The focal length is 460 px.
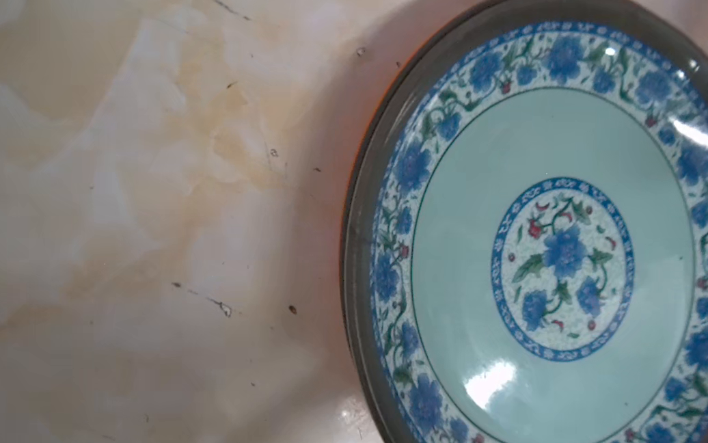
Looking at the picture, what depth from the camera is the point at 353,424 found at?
0.139m

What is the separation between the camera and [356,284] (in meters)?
0.120

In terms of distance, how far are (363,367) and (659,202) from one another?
116 mm

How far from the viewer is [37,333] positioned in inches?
4.72

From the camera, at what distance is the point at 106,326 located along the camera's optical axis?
12.3 cm

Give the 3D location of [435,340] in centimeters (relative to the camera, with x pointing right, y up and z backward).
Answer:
(2.5, -3.3, -13.4)

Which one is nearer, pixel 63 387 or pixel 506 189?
pixel 63 387

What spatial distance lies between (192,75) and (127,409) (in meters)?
0.086

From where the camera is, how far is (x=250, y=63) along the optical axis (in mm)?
134

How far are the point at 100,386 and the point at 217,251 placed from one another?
0.146ft

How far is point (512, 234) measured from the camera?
0.465 feet

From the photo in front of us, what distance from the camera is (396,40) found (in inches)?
5.68

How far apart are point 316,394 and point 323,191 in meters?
0.057

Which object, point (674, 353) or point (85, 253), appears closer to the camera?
point (85, 253)

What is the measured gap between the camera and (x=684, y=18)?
17.2 cm

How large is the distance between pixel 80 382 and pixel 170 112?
0.231 ft

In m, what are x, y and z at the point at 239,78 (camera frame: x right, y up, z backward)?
(-0.031, 0.036, -0.133)

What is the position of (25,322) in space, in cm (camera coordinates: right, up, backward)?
(-8.2, -2.4, -11.9)

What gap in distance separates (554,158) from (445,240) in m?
0.044

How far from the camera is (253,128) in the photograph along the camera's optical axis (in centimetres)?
13.4

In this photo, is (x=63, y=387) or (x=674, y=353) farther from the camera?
(x=674, y=353)
